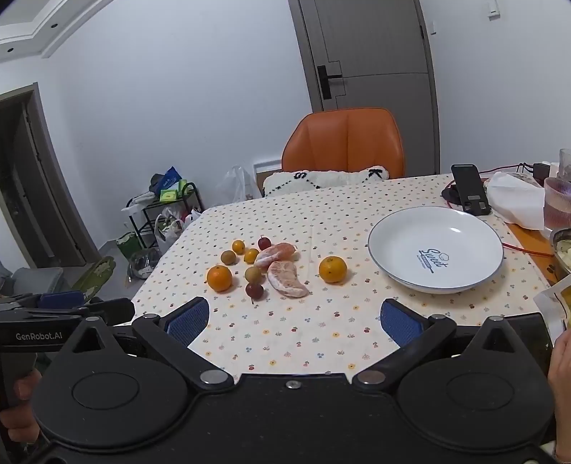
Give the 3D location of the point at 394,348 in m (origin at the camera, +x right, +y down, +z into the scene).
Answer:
(0.119, 0.127, 0.258)

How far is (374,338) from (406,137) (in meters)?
1.770

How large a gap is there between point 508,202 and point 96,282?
107.96 inches

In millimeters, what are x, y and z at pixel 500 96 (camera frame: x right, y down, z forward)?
(939, -608, 785)

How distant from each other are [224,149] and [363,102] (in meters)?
1.048

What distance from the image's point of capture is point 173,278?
0.480 metres

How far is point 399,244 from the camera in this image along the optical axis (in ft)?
1.315

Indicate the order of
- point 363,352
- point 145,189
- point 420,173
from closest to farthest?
point 363,352 < point 420,173 < point 145,189

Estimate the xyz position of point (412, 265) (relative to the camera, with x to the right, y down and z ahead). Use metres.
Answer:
(0.185, 0.048, 0.360)

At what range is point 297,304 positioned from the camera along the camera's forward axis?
358 mm

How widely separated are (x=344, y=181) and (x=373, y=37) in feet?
4.114

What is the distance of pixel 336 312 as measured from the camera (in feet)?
1.073

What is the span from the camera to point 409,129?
1.643 m

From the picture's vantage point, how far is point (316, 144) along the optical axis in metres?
0.991

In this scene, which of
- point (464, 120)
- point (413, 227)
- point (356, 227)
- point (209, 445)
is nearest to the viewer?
point (209, 445)

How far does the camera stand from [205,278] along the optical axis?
0.460m

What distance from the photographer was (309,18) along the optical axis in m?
1.340

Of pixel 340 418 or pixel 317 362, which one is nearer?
pixel 340 418

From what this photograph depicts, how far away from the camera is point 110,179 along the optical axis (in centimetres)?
213.3

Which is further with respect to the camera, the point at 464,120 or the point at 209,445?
the point at 464,120

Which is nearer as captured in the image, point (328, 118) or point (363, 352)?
point (363, 352)

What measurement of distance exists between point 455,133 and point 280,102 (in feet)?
3.841

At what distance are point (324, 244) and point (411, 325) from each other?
0.373 meters
